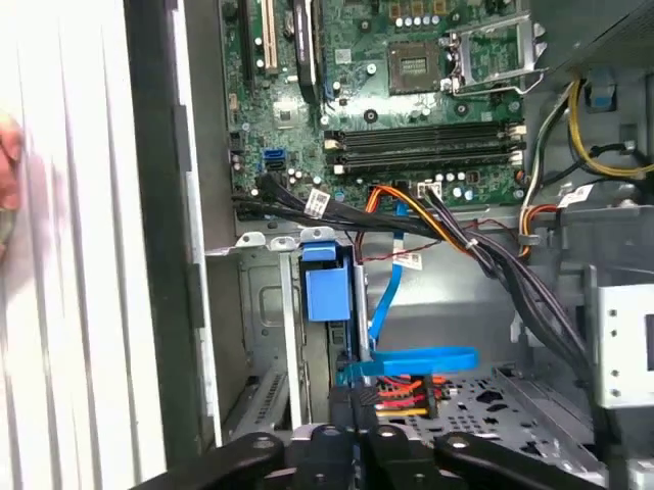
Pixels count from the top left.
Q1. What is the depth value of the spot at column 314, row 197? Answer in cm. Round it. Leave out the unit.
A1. 27

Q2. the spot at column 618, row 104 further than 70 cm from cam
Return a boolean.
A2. false

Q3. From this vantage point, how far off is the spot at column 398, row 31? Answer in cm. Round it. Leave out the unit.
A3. 34

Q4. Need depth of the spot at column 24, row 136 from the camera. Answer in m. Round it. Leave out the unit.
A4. 0.37

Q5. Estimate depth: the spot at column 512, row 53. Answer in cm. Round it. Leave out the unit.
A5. 33

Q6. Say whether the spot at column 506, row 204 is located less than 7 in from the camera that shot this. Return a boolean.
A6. false

